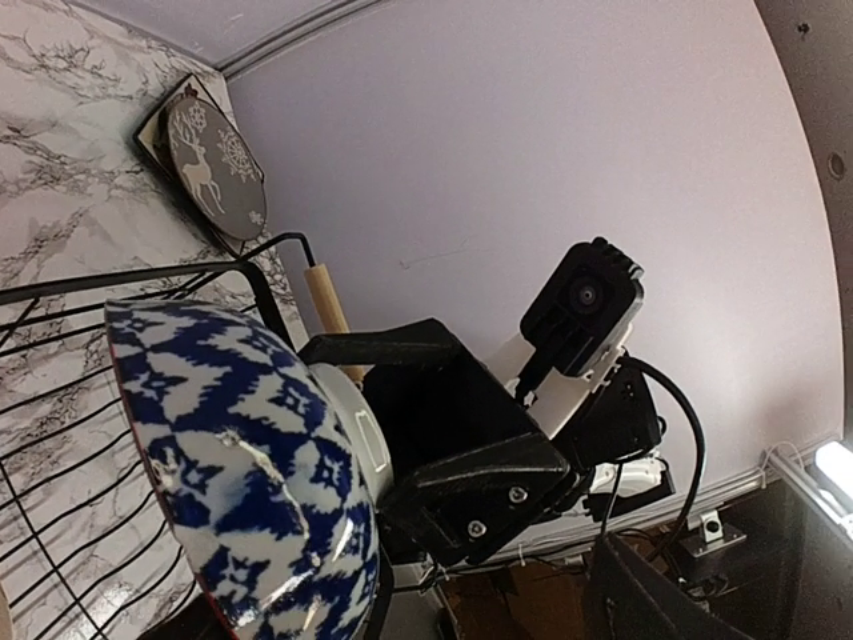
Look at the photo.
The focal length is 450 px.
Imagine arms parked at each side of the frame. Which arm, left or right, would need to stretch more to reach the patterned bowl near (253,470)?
Right
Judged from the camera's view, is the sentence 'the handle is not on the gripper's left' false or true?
False
